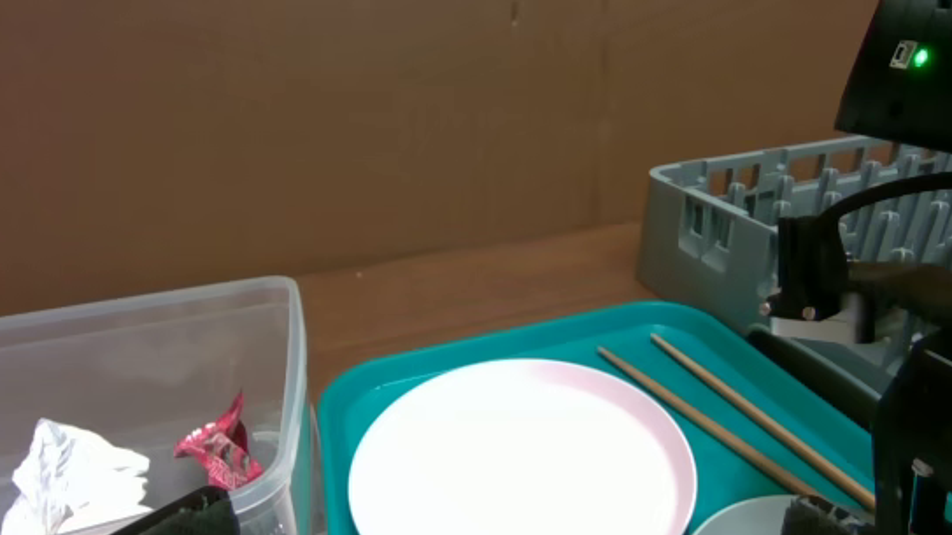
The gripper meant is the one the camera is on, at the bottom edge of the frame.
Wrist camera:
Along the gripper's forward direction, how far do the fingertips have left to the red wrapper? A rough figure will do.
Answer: 6 inches
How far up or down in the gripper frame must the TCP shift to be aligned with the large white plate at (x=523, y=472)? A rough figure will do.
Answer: 6 inches down
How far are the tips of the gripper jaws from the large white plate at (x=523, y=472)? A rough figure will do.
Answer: 9 inches
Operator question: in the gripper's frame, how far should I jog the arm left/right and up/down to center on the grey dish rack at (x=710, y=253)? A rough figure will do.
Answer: 6 inches right / 3 inches down
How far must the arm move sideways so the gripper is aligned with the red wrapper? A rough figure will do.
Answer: 6 inches left
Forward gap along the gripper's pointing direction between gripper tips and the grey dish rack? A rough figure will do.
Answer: 14 inches
